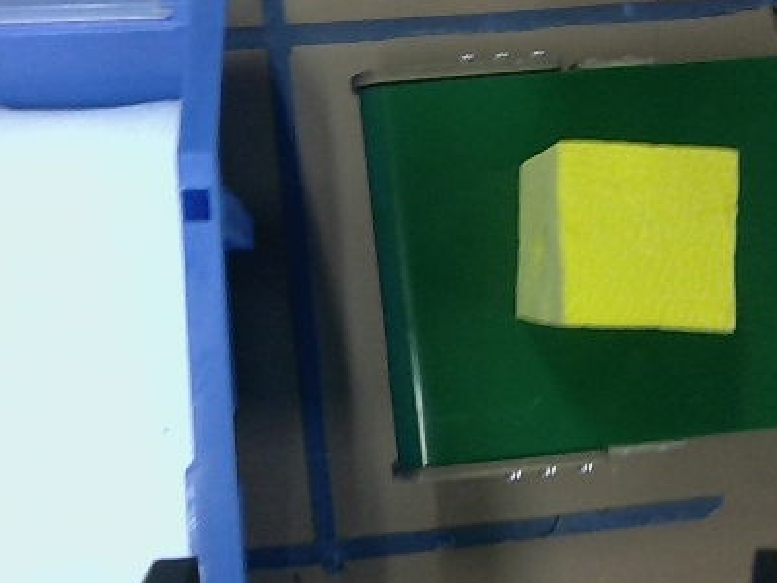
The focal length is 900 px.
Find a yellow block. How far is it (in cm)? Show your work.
Pixel: (624, 222)
Endpoints: (519, 231), (734, 240)
Span in the image = √((734 − 519)² + (240 − 231)²) = 215 px
Real span ≈ 7.5 cm
Distance from the camera = focal length × real span / span in the image = 900 × 7.5 / 215 = 31.4 cm
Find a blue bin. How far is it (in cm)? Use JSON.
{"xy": [72, 37], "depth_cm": 34.0}
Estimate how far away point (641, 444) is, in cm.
34.2
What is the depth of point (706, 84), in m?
0.35
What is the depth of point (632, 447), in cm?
34.2
